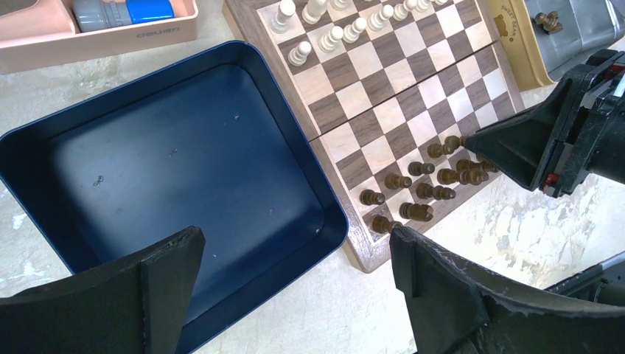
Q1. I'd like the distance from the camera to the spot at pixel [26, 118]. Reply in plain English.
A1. The spot at pixel [26, 118] sits about 233 mm away.

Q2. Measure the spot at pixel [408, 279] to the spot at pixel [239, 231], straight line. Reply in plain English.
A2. Roughly 193 mm.

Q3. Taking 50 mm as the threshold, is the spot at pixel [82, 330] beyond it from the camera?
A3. yes

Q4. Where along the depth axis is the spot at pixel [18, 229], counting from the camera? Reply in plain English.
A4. 232 mm from the camera.

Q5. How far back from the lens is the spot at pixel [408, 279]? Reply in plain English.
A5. Maybe 129 mm.

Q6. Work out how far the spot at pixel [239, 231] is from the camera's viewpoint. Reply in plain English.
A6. 289 mm from the camera.

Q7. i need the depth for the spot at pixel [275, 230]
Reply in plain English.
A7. It's roughly 301 mm from the lens.

